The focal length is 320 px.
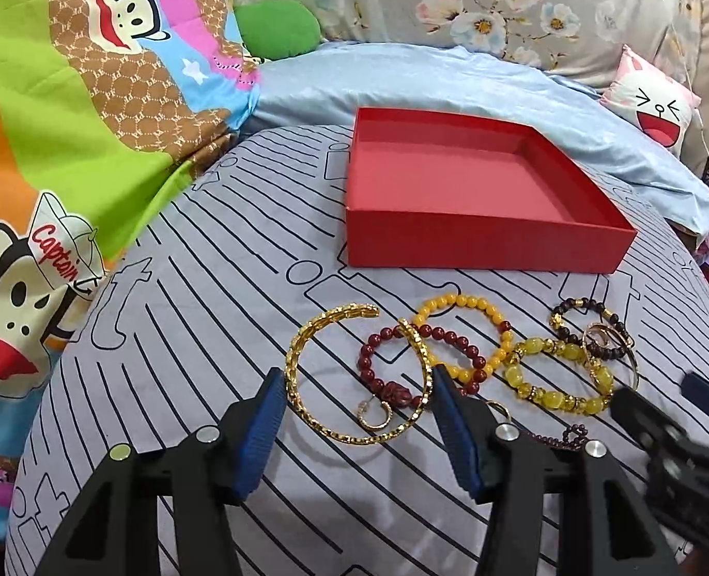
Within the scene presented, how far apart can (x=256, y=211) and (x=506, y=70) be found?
105.8cm

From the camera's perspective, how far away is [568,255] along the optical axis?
8.09 inches

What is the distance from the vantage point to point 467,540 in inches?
4.27

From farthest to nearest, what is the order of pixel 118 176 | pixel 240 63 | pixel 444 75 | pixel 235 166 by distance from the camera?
pixel 444 75 → pixel 240 63 → pixel 235 166 → pixel 118 176

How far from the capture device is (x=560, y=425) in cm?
14.4

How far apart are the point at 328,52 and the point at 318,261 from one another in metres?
0.994

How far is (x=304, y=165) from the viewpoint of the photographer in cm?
34.6

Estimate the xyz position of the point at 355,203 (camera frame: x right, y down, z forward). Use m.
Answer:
(0.001, -0.077, 0.281)

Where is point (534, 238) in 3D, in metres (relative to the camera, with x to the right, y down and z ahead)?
(0.125, -0.035, 0.195)

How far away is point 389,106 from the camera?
463 mm

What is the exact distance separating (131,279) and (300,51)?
40.90 inches

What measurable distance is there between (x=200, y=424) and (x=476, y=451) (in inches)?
5.72

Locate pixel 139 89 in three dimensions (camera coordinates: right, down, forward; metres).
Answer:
(-0.307, -0.284, 0.308)

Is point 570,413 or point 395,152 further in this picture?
point 395,152

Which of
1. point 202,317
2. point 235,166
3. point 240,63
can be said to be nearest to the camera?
point 202,317

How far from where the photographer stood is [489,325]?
19.3 centimetres

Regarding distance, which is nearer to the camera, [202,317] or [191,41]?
[202,317]

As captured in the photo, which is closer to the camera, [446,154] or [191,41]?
[446,154]

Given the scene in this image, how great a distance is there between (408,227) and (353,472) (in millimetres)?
146

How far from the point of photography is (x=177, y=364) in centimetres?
17.4

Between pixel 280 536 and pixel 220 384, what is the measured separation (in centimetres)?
9.3

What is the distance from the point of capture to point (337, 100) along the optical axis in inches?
18.27

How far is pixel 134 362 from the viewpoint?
17.2 cm
